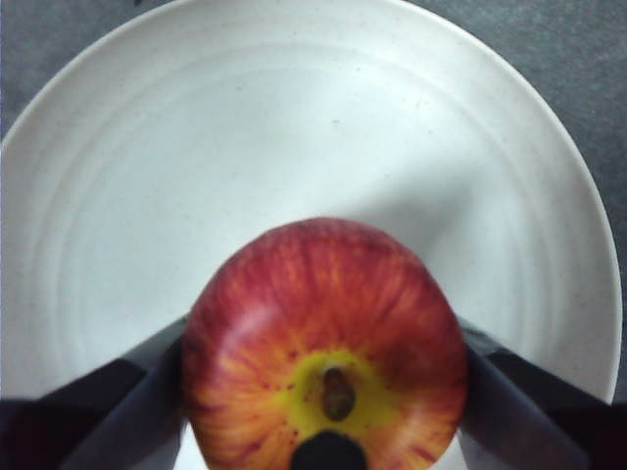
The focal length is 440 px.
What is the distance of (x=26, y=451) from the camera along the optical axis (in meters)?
0.060

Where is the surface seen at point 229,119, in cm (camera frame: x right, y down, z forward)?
(-3.5, -4.4, 17.1)

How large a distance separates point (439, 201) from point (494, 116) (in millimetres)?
34

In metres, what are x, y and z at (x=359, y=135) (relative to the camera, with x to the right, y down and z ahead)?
(0.014, -0.037, 0.169)

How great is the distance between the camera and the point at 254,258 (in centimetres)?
9.5

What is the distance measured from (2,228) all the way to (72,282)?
2.9 cm

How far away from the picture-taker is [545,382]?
9.0 centimetres

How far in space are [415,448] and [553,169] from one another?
0.322 feet

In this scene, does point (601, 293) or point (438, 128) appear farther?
point (438, 128)

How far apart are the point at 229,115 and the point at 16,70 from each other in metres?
0.089

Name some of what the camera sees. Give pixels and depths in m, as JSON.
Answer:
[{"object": "apple", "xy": [324, 342], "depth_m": 0.089}, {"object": "plate", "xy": [195, 148], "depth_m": 0.169}]

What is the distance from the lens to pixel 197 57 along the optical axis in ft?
0.565

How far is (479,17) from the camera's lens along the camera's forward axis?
174mm

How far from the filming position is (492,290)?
0.156 m

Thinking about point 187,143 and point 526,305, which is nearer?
point 526,305

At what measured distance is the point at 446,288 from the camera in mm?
158

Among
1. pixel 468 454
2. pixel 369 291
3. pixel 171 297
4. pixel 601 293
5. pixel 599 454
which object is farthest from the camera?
pixel 171 297

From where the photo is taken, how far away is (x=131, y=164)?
167 millimetres
